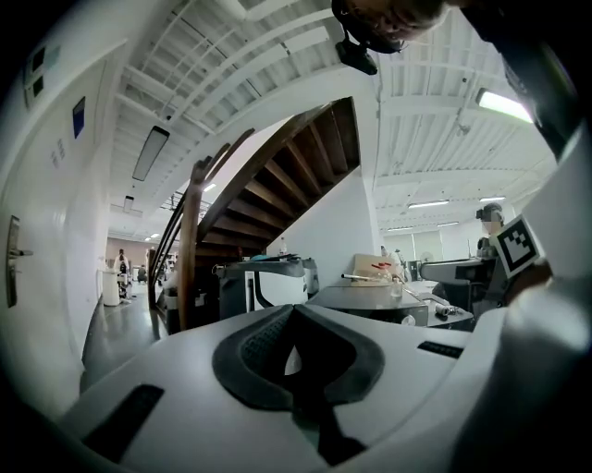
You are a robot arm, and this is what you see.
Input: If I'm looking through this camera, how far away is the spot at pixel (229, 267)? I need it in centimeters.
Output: About 102.3 cm
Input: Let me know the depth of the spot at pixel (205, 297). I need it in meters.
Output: About 1.643 m
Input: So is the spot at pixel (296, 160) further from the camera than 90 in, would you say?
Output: No
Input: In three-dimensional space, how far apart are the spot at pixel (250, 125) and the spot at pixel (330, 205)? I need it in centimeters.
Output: About 153.0 cm
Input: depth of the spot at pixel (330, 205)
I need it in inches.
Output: About 82.5 in
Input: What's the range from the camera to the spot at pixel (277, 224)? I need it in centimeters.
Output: About 211.0 cm
